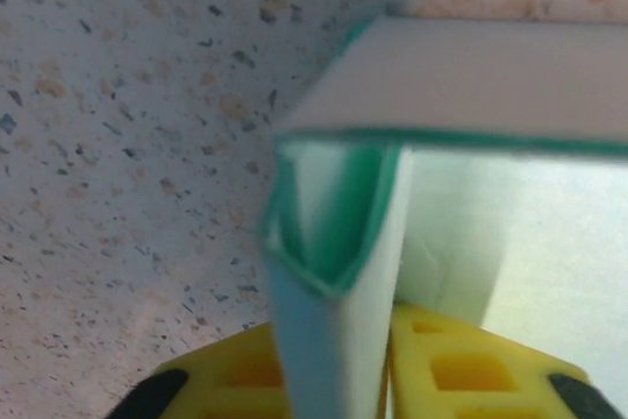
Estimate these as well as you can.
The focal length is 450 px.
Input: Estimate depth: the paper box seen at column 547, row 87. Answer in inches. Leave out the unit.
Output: 1.9
